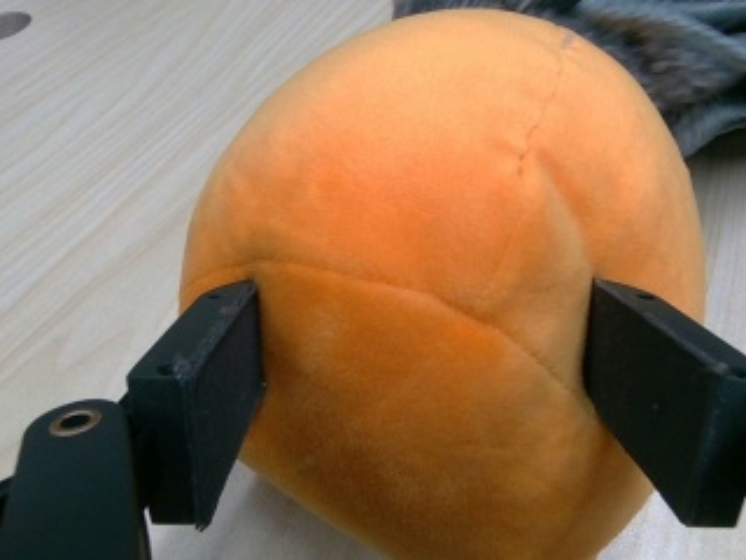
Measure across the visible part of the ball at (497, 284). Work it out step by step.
Actual size ≈ 10.4 cm
Edge pixels: (180, 284), (705, 284)
Apparent size = 705 − 180 = 525 px
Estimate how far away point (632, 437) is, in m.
0.077
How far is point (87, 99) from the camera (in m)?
0.290
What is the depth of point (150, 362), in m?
0.065
